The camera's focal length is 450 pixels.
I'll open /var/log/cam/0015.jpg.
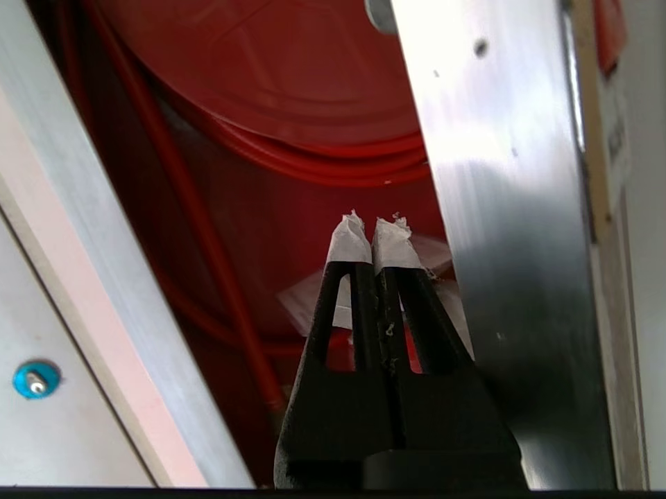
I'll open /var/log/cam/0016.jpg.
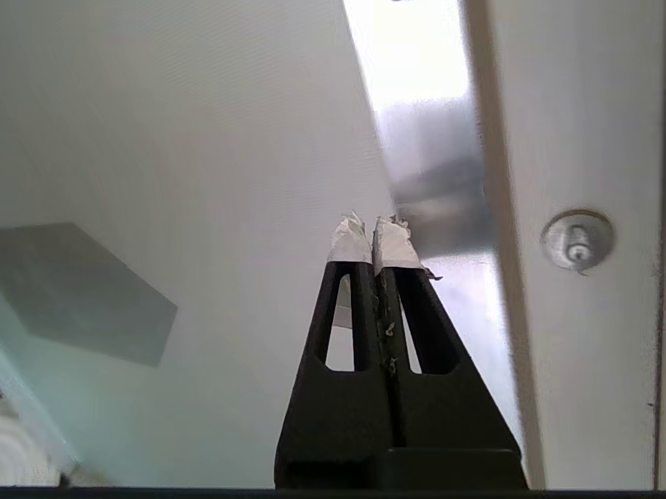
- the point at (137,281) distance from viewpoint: 40.0 centimeters.
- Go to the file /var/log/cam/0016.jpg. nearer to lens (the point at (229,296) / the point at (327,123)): The point at (327,123).
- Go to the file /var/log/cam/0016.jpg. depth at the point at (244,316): 39.4 centimeters.
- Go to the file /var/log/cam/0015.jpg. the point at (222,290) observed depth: 51.2 centimeters.
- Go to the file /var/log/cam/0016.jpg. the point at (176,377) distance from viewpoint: 45.1 centimeters.
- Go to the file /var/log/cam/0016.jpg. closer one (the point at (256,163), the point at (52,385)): The point at (256,163).
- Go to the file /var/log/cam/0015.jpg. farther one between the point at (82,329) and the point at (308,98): The point at (82,329).
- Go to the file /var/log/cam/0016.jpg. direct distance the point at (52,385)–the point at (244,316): 28.2 centimeters.
